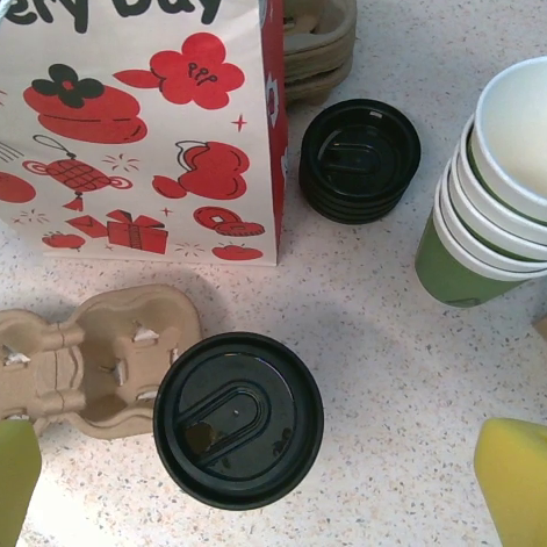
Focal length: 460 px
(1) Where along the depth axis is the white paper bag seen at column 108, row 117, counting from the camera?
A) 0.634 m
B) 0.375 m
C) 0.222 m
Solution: C)
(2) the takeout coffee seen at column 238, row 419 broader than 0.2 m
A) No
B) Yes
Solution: A)
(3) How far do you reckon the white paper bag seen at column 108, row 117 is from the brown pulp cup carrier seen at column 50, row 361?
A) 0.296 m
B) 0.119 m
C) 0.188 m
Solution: C)
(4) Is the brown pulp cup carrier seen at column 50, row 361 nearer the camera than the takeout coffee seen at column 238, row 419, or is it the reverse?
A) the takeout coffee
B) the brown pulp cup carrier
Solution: A)
